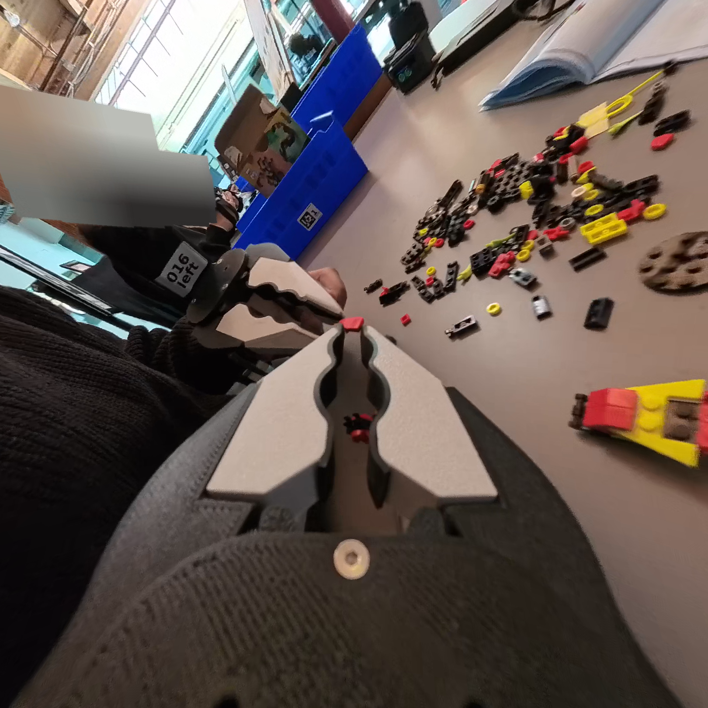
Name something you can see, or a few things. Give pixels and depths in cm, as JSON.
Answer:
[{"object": "partly built model", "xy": [647, 417], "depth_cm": 10.9}]

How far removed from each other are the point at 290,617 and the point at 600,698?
4.1cm

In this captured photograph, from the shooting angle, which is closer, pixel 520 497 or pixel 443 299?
pixel 520 497

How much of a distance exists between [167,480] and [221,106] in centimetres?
630.0

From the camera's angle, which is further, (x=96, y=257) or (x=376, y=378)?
(x=96, y=257)

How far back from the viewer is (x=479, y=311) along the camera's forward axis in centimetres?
20.9

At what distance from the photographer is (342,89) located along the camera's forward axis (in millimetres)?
701

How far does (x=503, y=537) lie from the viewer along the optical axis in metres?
0.057

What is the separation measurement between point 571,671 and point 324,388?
7.7 centimetres

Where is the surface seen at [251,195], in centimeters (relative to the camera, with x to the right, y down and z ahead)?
(-35.9, -55.6, 103.9)

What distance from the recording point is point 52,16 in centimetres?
362.7

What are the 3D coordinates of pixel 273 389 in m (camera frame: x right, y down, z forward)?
(-0.025, 0.011, 0.093)

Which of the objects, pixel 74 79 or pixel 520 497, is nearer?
pixel 520 497

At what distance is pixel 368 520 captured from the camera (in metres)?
0.192

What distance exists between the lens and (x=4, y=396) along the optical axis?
0.568ft

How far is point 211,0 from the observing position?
4293mm

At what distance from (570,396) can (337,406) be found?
17.7 cm

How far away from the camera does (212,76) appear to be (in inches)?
179.48
